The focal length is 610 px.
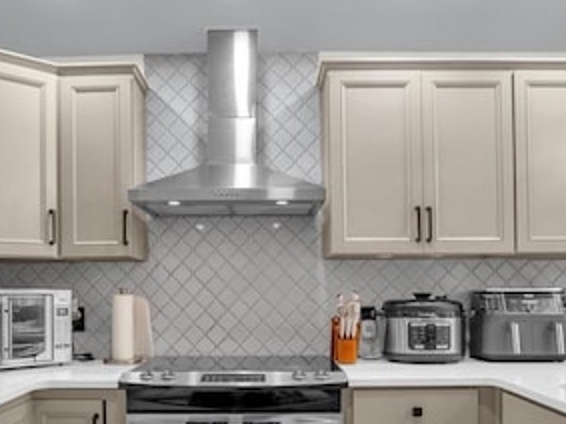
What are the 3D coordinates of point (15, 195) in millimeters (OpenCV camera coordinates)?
(-1119, -63, 2535)

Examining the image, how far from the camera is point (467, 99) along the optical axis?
277 centimetres

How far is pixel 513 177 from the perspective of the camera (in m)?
2.74

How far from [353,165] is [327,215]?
0.81 feet

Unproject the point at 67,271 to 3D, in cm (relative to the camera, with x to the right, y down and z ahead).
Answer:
(-106, 29, 293)

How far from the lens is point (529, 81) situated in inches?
109

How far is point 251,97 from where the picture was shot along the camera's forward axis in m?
2.91

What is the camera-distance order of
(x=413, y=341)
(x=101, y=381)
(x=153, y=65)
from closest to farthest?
(x=101, y=381), (x=413, y=341), (x=153, y=65)

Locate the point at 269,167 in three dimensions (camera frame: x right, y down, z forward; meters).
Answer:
(-0.07, -0.21, 3.06)

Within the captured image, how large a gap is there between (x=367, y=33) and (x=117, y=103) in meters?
1.18

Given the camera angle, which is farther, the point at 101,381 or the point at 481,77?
the point at 481,77

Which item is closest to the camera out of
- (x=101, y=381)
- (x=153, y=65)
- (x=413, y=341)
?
(x=101, y=381)

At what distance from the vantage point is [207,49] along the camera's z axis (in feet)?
9.83

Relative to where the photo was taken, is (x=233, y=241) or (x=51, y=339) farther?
(x=233, y=241)

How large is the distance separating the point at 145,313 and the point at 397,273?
122 centimetres

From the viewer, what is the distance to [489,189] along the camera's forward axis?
8.95ft

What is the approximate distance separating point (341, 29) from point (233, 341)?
1.52m

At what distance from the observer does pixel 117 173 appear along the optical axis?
2.74 m

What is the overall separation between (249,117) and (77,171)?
815 mm

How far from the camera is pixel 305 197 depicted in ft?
8.40

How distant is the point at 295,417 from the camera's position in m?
2.15

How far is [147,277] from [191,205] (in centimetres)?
52
